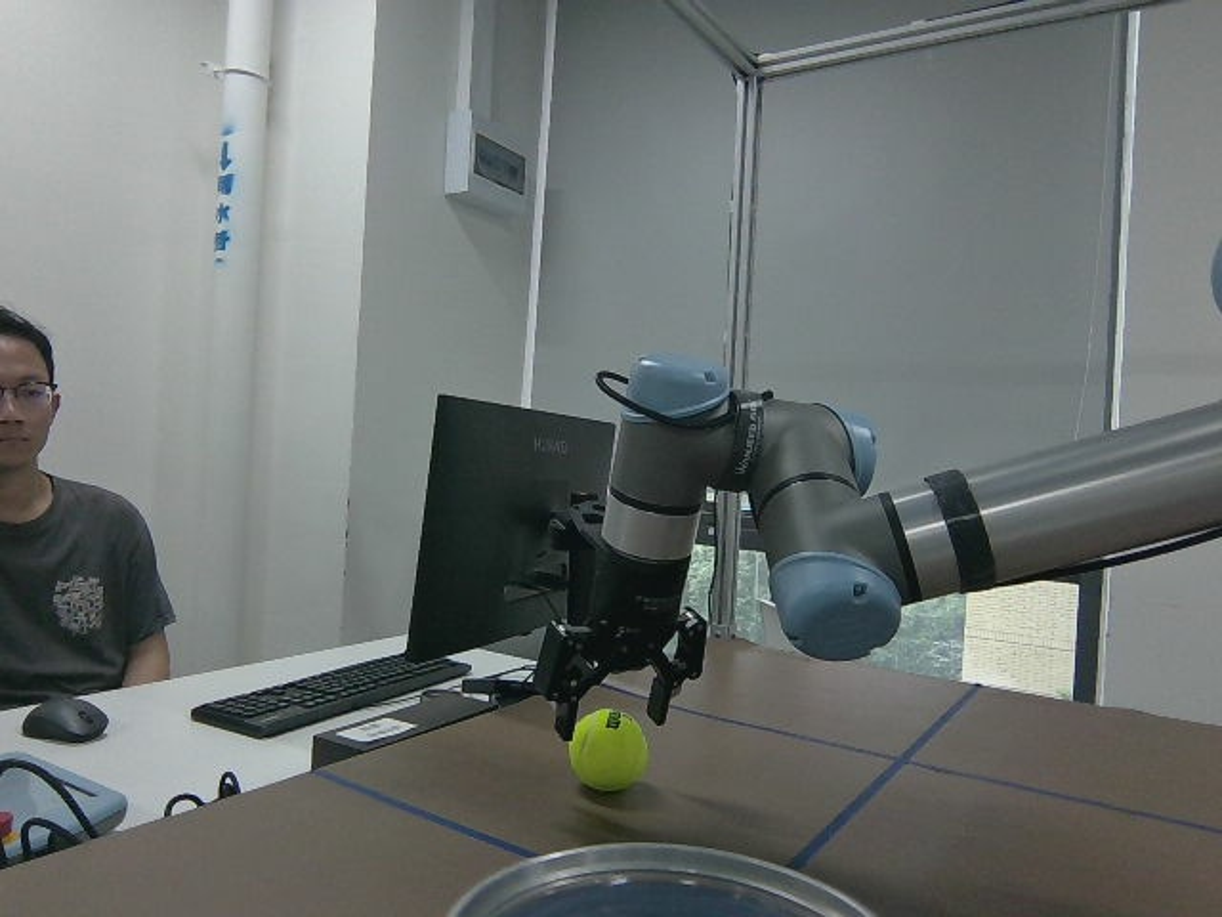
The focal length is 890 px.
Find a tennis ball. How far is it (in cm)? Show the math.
Location: (610, 749)
Edge pixels: (608, 709), (608, 791)
Apparent size = 791 - 709 = 82 px
True size ≈ 6.6 cm
Distance = focal length × true size / apparent size = 890 × 6.6 / 82 = 71.6 cm
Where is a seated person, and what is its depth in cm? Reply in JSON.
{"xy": [67, 574], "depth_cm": 150.3}
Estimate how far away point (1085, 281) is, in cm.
219.7
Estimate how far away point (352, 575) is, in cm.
239.2
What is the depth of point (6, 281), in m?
2.141
